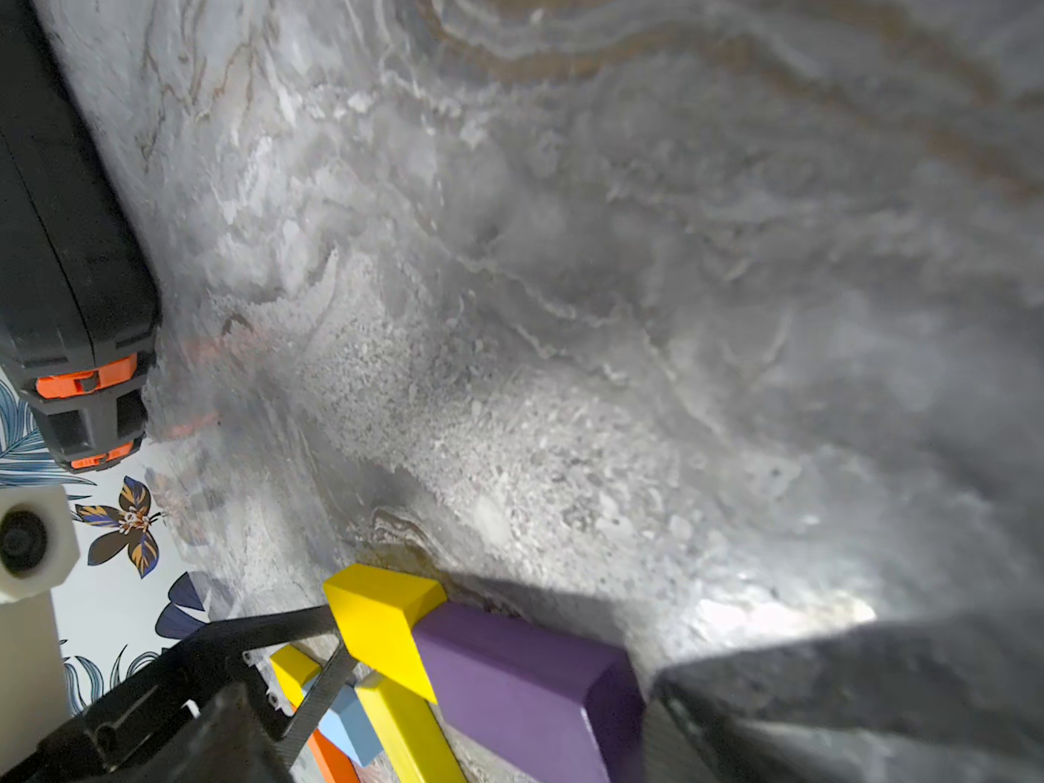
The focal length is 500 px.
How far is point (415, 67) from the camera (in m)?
0.089
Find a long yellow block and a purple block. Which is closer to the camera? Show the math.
Long yellow block: pixel (294, 669), depth ≈ 30.6 cm
Purple block: pixel (536, 690), depth ≈ 10.1 cm
Depths: 10.1 < 30.6
Closer: purple block
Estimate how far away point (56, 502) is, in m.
0.190
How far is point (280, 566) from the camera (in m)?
0.289
